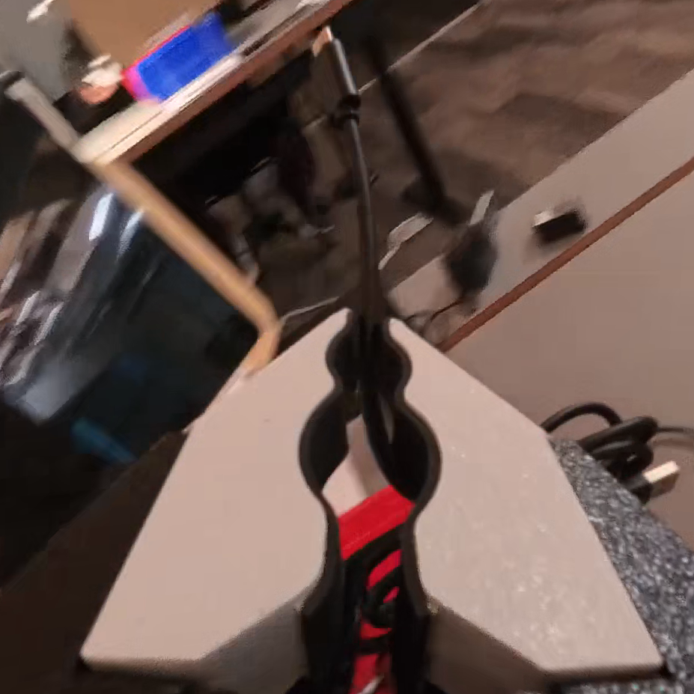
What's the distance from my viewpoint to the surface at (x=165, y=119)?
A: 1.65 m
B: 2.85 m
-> A
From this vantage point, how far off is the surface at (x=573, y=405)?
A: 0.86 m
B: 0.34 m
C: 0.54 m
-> C
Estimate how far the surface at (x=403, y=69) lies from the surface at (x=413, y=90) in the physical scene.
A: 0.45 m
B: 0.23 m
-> A
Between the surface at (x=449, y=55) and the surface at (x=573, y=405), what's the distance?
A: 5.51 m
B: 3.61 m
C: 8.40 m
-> B
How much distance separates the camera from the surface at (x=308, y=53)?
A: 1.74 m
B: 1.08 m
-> A
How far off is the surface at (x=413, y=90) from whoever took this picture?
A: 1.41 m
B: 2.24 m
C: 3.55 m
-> C
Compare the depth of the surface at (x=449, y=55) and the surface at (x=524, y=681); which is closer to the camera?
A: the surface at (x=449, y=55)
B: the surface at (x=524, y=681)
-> B
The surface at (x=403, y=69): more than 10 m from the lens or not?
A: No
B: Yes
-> A
